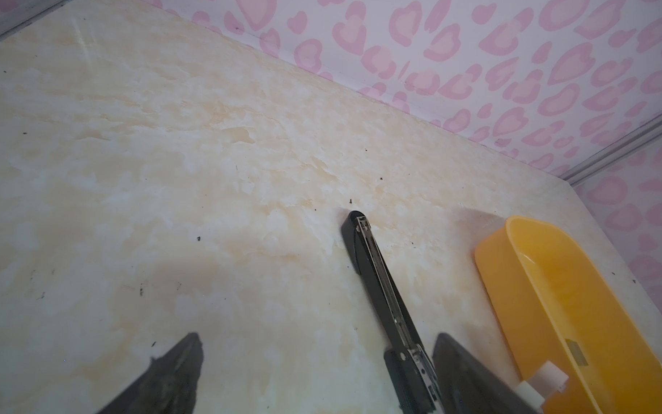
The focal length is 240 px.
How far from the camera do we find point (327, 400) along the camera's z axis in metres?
0.202

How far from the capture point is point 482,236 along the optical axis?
41.2 cm

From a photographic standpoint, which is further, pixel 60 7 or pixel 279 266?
pixel 60 7

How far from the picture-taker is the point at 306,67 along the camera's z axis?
499 millimetres

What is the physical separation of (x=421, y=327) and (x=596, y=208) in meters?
0.737

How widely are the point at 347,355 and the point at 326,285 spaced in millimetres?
62

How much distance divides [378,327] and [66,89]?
0.412m

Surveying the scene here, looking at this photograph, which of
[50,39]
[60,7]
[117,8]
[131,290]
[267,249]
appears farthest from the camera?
[117,8]

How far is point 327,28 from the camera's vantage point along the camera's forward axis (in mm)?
453

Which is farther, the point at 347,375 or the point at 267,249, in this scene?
the point at 267,249

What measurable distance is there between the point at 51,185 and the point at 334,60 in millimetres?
466

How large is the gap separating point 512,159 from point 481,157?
0.132 metres

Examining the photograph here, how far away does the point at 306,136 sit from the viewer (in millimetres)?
367

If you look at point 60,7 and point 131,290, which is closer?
point 131,290

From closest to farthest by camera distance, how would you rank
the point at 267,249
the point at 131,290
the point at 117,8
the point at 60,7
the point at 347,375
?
the point at 131,290 < the point at 347,375 < the point at 267,249 < the point at 60,7 < the point at 117,8

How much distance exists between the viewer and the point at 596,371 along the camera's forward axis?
34.4cm

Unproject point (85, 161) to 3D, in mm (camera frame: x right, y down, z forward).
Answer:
(-235, -41, 217)

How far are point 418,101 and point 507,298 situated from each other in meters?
0.412

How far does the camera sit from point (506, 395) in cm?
6.6

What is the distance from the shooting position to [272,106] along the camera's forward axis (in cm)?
37.3

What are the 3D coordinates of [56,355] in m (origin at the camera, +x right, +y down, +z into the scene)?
(-0.182, 0.092, 0.148)

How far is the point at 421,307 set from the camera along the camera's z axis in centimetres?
29.0

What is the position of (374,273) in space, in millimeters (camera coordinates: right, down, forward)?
(44, 64, 256)
